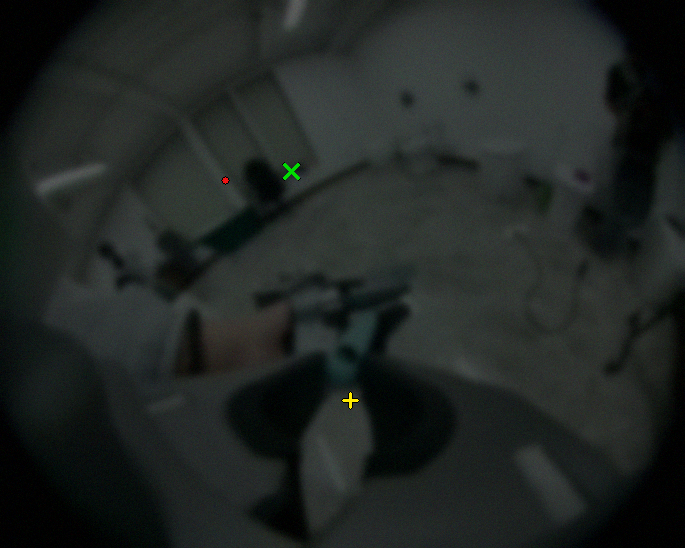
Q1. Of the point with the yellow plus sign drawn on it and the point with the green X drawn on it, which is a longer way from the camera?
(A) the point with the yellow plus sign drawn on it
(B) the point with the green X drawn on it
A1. B

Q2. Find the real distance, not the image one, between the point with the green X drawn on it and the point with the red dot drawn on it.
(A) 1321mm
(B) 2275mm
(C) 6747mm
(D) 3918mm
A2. A

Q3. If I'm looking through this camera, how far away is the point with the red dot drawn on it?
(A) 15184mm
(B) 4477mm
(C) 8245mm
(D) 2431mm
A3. D

